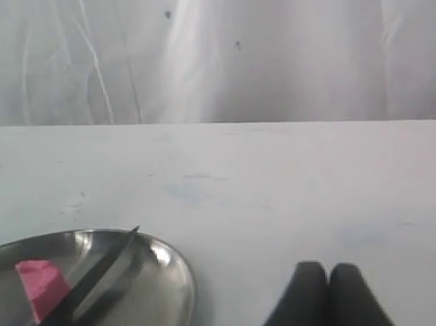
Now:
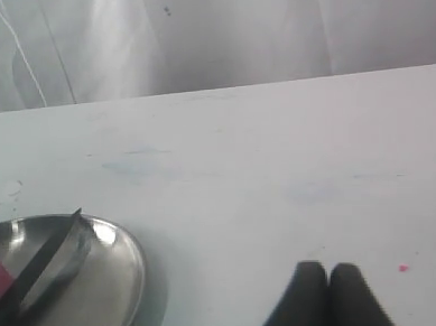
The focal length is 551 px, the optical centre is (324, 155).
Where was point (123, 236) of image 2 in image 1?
[176, 258]
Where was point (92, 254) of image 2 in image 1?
[144, 273]
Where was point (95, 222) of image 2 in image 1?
[150, 241]
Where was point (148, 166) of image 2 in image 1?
[204, 192]
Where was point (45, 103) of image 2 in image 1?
[112, 120]
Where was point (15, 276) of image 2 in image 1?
[71, 286]
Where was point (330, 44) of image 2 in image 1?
[390, 89]
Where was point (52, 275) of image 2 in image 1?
[103, 288]
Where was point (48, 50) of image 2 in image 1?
[123, 72]
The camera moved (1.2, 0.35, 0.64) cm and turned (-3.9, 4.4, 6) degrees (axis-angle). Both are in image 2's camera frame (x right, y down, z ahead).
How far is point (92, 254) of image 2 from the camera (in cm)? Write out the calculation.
Match in image 1: (144, 273)
Lens distortion: small
Corrected for the turn = (144, 273) rotated by (3.9, -4.4, -6) degrees = (110, 258)
Shift in x = 110 - 92 = 18 px
Pixels from centre = 110 - 324 = -214 px
Depth = (focal length * move right - pixels from centre * move ahead) / shift = (551 * 1.2 - (-214) * 0.64) / 18 = (661.2 - (-136.96)) / 18 = 798.16 / 18 = 44.3 cm
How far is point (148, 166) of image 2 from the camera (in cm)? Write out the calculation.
Match in image 1: (204, 192)
Lens distortion: small
Corrected for the turn = (204, 192) rotated by (3.9, -4.4, -6) degrees = (162, 170)
Shift in x = 162 - 148 = 14 px
Pixels from centre = 162 - 324 = -162 px
Depth = (focal length * move right - pixels from centre * move ahead) / shift = (551 * 1.2 - (-162) * 0.64) / 14 = (661.2 - (-103.68)) / 14 = 764.88 / 14 = 54.6 cm
